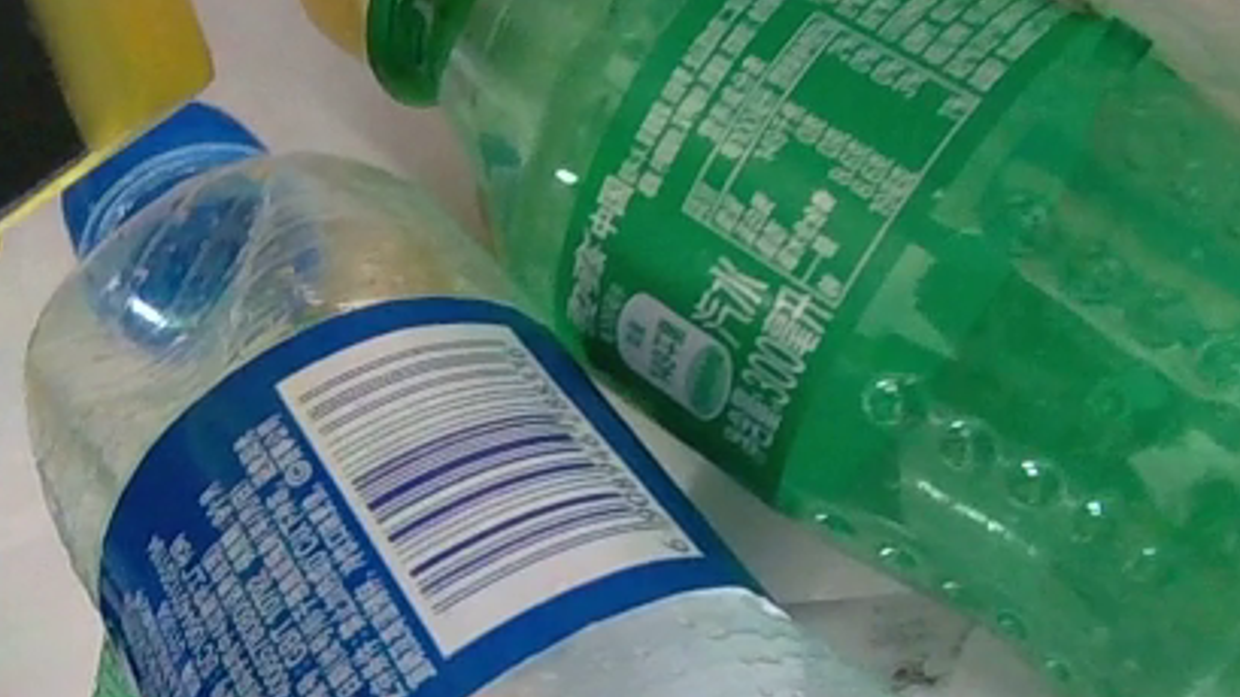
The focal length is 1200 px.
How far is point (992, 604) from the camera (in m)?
0.112
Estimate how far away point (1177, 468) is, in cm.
9.9
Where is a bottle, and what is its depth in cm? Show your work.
Location: (892, 225)
Edges: (827, 534), (1098, 19)
Apparent size = √((1098 − 827)² + (534 − 19)²) = 582 px
Physical size ≈ 5.3 cm
Depth = focal length × physical size ÷ apparent size = 1200 × 5.3 ÷ 582 = 10.9 cm
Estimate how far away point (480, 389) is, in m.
0.104
